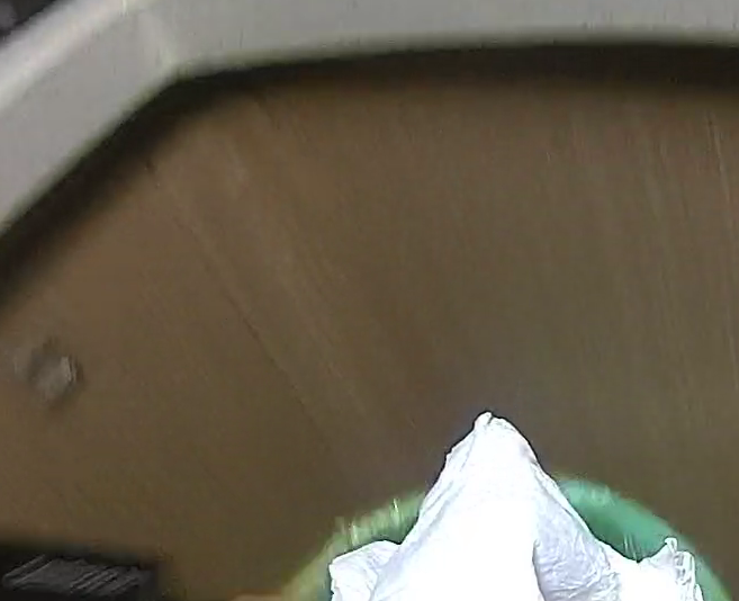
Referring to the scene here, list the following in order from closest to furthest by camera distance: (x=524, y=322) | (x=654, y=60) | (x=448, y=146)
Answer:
1. (x=654, y=60)
2. (x=448, y=146)
3. (x=524, y=322)

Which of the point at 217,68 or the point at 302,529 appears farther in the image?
the point at 302,529

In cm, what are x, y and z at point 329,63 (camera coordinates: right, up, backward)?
(-2.4, 11.9, -41.3)

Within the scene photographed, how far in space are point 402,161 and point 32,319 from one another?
212 millimetres

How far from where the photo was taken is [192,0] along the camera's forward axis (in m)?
0.43

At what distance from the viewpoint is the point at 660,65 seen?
11.93 inches

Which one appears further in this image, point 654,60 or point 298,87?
point 298,87

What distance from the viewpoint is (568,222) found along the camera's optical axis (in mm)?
401

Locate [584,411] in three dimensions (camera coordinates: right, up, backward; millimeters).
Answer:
(135, -69, -513)

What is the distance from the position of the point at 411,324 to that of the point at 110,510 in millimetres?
225

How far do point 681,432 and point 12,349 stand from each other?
0.38 meters

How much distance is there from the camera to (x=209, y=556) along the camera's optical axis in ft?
1.76

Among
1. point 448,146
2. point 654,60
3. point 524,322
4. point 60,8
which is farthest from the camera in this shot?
point 60,8

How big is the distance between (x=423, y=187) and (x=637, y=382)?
16.4 centimetres

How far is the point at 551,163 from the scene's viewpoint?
0.38 meters

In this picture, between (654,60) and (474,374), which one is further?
(474,374)

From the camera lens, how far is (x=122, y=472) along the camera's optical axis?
1.590 feet

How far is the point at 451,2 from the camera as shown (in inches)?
13.30

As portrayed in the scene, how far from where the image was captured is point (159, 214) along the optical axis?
47.9cm

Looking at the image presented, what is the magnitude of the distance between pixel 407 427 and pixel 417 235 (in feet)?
0.65

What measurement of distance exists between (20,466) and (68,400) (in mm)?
45

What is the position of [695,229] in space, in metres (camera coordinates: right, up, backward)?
(0.143, 0.035, -0.356)

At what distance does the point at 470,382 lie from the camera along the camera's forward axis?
560 millimetres
